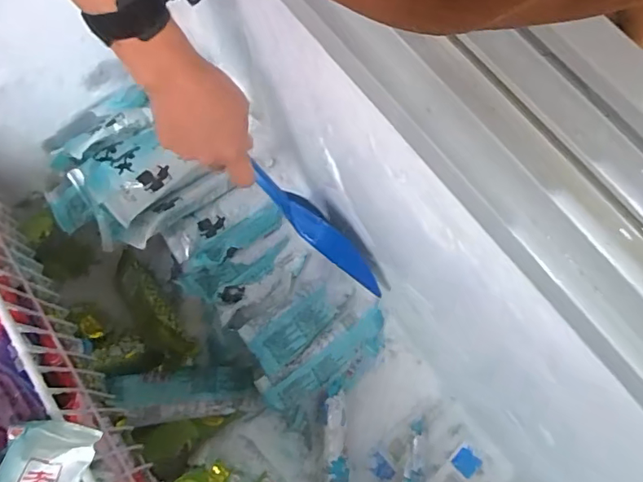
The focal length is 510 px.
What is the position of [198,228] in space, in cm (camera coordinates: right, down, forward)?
(-14.5, -1.5, 59.4)

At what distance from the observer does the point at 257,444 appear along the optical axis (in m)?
0.609

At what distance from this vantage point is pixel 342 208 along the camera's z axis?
1.822 feet

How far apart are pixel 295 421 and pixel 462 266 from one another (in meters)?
0.356

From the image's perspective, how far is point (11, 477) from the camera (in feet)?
1.008

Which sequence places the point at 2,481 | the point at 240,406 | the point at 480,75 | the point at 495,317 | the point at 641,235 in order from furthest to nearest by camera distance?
1. the point at 240,406
2. the point at 495,317
3. the point at 2,481
4. the point at 480,75
5. the point at 641,235

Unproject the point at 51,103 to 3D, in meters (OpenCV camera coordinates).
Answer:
(-0.306, -0.156, 0.573)

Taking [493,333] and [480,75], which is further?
[493,333]

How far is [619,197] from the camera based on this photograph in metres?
0.245

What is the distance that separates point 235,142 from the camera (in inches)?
18.15

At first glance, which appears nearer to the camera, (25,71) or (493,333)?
(493,333)

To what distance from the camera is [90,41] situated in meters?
0.548

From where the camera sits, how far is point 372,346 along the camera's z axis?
65.9cm

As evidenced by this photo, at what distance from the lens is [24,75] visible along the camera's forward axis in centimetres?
52.6

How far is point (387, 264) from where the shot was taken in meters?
0.529

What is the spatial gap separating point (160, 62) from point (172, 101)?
0.033 meters

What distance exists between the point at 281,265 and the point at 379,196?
0.237 metres

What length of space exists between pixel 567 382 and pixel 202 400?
402 millimetres

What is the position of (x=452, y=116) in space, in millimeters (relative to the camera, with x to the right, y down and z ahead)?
(76, -72, 294)

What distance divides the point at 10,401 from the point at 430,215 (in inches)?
13.65

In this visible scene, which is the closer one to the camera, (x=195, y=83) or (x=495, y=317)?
(x=495, y=317)

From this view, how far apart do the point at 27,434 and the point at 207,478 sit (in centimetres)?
31.4

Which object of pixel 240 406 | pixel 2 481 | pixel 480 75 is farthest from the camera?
pixel 240 406
